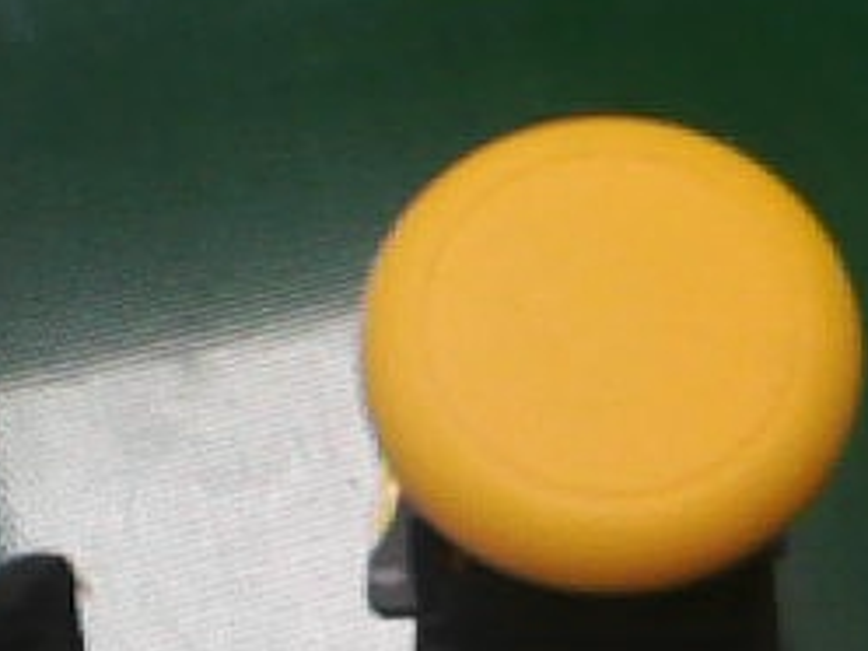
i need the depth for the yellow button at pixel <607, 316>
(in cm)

12.3 cm

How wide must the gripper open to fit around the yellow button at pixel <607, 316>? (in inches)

1.4 in

